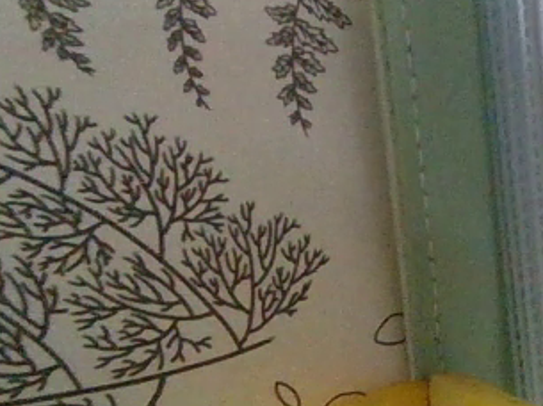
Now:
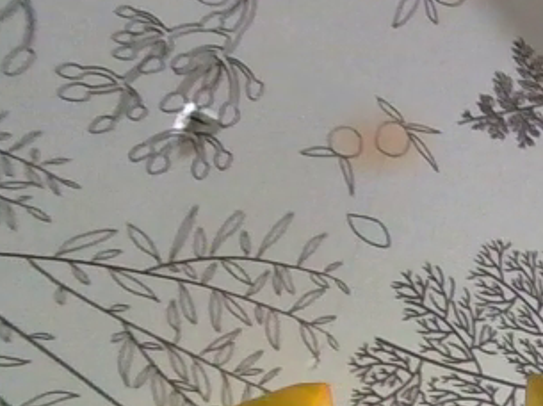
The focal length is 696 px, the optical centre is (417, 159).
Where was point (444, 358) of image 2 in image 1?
out of view
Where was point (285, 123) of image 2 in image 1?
out of view
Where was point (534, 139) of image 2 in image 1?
out of view
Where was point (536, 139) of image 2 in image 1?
out of view
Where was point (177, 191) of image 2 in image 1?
out of view
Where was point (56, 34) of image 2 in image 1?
out of view
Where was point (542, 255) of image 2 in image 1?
out of view
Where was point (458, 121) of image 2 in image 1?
out of view
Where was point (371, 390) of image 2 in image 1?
out of view
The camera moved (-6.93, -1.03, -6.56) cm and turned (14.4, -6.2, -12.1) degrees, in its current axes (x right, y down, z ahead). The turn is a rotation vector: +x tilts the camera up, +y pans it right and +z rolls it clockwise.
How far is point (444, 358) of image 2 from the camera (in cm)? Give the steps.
Same point in image 1: out of view, so can't triangulate
Depth by eye ≈ 13.1 cm
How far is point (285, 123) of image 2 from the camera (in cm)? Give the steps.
Same point in image 1: out of view, so can't triangulate
Depth by eye ≈ 12.5 cm
